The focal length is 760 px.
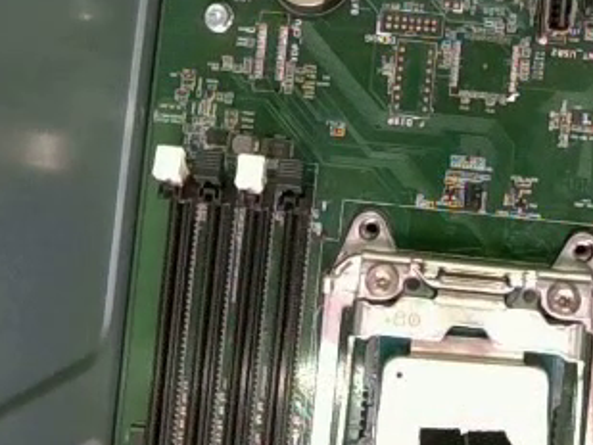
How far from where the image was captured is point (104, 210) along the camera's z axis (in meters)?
0.200

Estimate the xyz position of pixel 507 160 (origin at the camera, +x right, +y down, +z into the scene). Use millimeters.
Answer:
(55, -16, 193)

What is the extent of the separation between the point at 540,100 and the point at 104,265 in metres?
0.120

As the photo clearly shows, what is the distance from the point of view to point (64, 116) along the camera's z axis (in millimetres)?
173

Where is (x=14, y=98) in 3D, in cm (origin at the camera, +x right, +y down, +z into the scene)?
(-5.4, -2.4, 15.4)

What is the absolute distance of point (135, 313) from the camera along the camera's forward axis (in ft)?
0.696

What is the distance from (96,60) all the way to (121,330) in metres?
0.074

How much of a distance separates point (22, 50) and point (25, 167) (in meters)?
0.024

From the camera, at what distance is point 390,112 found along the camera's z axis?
0.198m

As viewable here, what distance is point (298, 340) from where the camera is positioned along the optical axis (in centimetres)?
20.5

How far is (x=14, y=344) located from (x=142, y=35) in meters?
0.084

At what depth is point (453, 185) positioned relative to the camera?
7.73 inches

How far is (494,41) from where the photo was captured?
192 mm

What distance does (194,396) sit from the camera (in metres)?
0.210

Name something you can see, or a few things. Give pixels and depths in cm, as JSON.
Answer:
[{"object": "cpu cover", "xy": [465, 323], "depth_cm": 19.1}]
